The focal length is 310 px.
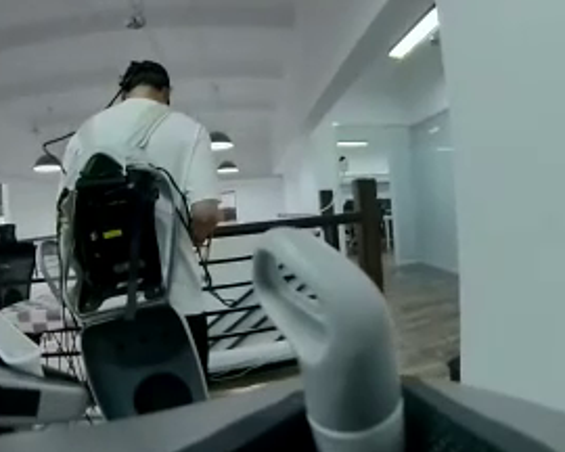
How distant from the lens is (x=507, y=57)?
28.69 inches

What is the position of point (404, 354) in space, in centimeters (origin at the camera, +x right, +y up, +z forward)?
(81.5, -91.4, 199.3)

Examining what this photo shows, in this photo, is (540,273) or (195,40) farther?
(195,40)

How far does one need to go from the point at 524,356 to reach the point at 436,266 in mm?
3900

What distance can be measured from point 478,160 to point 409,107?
421.1 cm

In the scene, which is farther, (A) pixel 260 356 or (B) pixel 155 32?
(B) pixel 155 32

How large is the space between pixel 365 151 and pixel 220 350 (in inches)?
143.55

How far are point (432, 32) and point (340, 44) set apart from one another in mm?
1515

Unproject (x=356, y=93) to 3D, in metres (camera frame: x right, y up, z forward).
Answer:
(1.035, 1.994, 4.391)

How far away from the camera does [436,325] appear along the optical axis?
236.4cm

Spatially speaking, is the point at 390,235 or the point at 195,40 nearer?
the point at 195,40

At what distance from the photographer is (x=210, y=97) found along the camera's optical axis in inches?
204.15

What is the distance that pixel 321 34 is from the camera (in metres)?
2.591

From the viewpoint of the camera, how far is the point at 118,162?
2.648ft

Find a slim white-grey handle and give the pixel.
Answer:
(340, 377)

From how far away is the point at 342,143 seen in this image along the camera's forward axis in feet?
15.127

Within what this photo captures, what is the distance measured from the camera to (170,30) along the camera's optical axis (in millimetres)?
3586

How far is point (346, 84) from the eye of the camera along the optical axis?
100.58 inches
